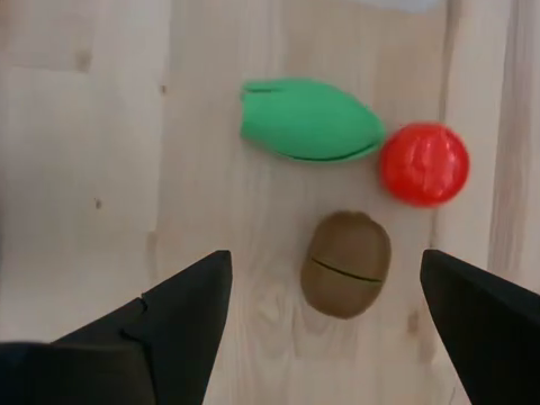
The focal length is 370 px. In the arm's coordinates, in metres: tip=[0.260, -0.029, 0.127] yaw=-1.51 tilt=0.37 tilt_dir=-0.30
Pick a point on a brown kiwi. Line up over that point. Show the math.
Brown kiwi: at (347, 262)
Where the gripper would land: (284, 232)
Error right in the picture ≈ 0.032 m
Error up in the picture ≈ -0.014 m
Picture right, in the arm's axes = (cos(yaw), sin(yaw)) = (cos(-1.51), sin(-1.51)) = (0.061, -0.998)
Picture up, in the arm's axes = (-sin(yaw), cos(yaw)) = (0.998, 0.061)
Move = error right · picture right + error up · picture up = 0.032 · (0.061, -0.998) + (-0.014) · (0.998, 0.061) = (-0.012, -0.033) m
New position = tip + move = (0.260, -0.029) + (-0.012, -0.033) = (0.248, -0.062) m
Distance to move = √((-0.012)² + (-0.033)²) = 0.035 m
Lined up already (within 0.02 m)? 0.035 ≥ 0.02, so no
